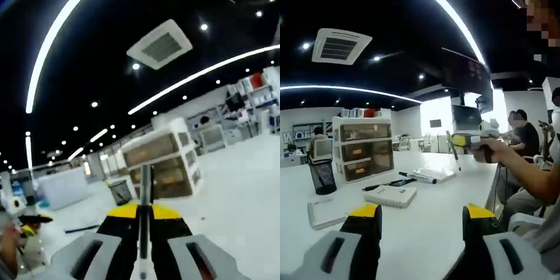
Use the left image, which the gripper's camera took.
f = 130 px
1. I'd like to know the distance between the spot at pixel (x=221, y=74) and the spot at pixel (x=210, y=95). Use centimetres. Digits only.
121.5
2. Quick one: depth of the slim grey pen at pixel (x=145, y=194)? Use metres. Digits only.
0.110
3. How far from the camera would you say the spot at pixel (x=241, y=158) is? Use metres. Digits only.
0.430
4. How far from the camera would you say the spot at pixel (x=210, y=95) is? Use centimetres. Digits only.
465.6
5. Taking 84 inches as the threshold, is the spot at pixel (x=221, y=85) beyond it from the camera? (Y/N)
Y
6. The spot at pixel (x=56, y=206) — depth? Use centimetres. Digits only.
63.8
